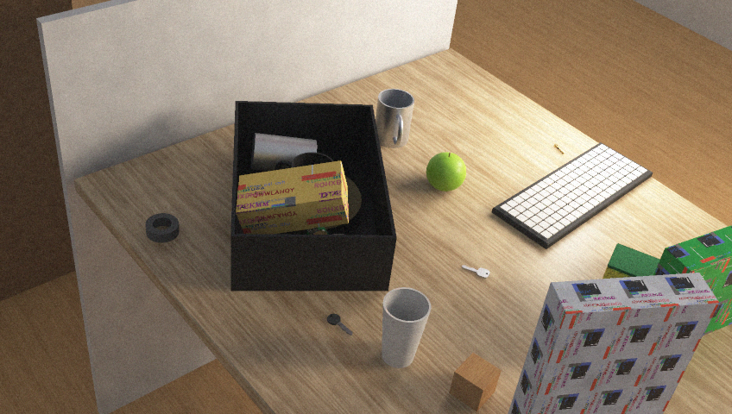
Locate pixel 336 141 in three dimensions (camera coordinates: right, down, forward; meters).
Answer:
(-0.058, -0.129, 1.716)

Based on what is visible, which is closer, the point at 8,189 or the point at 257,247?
the point at 257,247

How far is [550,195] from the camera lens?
1.688m

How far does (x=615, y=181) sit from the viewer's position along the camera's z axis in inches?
68.50

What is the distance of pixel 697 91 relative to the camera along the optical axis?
11.572 ft

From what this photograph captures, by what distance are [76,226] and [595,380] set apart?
1.039 metres

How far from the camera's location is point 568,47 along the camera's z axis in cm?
371.3

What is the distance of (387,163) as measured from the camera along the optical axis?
1.739m

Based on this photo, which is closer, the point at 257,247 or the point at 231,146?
the point at 257,247

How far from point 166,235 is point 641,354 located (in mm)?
798

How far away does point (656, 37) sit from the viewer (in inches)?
151.98

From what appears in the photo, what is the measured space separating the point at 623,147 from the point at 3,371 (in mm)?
2172

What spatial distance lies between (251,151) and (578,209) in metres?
0.638

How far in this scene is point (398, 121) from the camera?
1715 millimetres

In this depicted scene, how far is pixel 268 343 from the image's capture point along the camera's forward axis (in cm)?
135.1

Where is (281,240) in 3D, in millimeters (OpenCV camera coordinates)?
(-131, 52, 1368)
